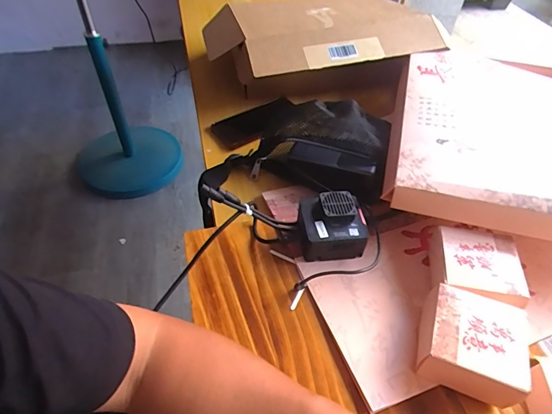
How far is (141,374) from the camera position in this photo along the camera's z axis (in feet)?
1.063

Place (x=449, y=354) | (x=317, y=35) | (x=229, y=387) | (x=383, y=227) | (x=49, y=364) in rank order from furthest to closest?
(x=317, y=35)
(x=383, y=227)
(x=449, y=354)
(x=229, y=387)
(x=49, y=364)

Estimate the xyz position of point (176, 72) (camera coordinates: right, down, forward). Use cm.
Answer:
(-56.1, -75.6, 214.7)

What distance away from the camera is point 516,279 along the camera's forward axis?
41.3 cm

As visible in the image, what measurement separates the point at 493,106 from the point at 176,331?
0.559 meters

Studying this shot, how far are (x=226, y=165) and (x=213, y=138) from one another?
4.76 inches

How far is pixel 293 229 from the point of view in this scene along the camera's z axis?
1.683 feet

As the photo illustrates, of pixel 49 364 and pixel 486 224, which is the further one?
pixel 486 224

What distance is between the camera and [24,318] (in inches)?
10.03

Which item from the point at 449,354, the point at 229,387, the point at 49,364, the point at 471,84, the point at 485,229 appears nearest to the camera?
the point at 49,364

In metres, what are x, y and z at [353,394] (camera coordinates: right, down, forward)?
(0.077, 0.187, 0.380)

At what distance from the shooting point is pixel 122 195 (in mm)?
1714

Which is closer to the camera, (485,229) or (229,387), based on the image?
(229,387)

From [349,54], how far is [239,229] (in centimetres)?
37.2

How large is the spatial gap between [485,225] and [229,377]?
35.2 centimetres

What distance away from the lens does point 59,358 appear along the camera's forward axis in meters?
0.266

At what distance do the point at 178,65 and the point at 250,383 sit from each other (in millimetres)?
2094

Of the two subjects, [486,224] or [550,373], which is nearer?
[550,373]

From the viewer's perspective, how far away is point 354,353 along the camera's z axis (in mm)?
401

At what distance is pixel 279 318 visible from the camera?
17.24 inches

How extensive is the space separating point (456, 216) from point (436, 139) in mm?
111

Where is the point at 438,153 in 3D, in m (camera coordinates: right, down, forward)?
(0.209, -0.069, 0.493)

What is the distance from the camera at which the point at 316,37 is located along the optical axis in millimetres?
694
